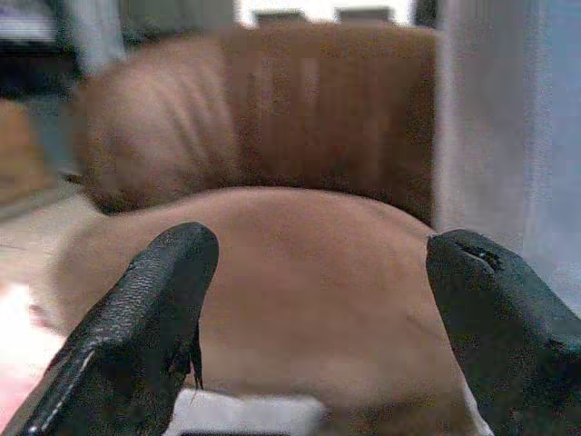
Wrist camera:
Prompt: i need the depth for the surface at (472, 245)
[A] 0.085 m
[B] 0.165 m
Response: A

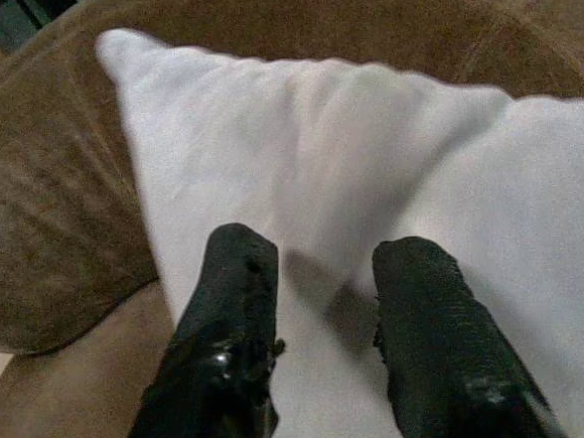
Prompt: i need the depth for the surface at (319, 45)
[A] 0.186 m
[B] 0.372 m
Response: B

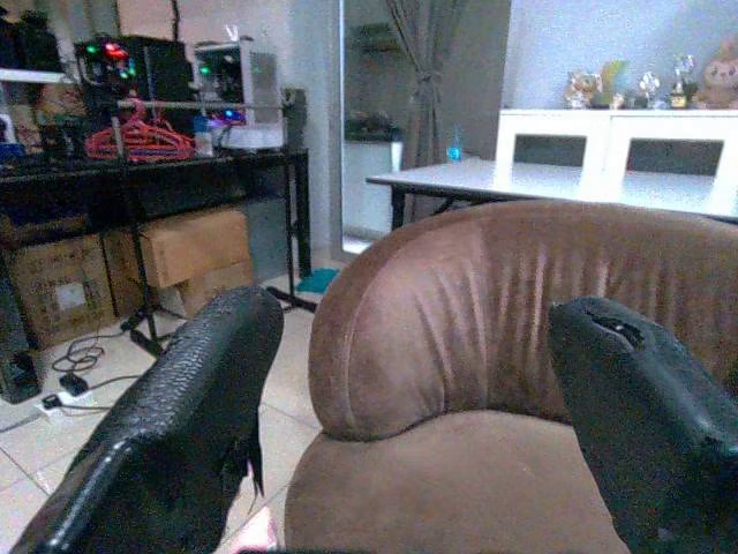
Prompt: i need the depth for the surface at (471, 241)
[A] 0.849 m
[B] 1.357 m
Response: A

